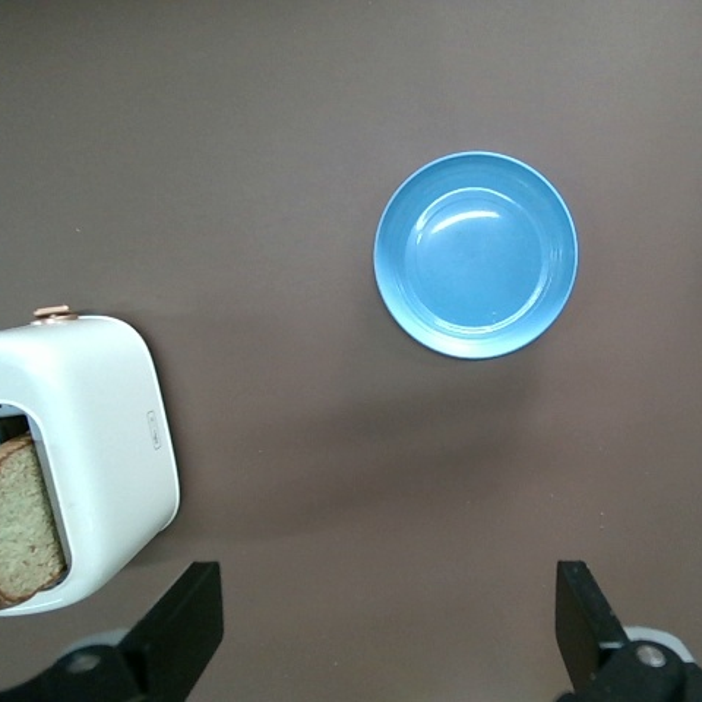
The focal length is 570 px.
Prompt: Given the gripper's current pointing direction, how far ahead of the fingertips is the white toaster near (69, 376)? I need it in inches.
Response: It's 10.9 in.

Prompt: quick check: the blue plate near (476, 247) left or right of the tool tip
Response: That's right.

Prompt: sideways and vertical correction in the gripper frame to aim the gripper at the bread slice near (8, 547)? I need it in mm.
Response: You'd move 283 mm to the left and 90 mm down.

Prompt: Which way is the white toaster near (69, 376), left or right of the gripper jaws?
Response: My answer: left.

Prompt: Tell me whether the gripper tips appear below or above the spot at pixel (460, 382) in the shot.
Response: In the shot, the gripper tips are below the spot at pixel (460, 382).

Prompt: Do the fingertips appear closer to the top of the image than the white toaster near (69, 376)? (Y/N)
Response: N.

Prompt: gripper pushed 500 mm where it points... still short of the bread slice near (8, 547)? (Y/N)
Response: N

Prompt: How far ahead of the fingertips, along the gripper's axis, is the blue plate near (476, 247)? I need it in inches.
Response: About 16.5 in along the axis.

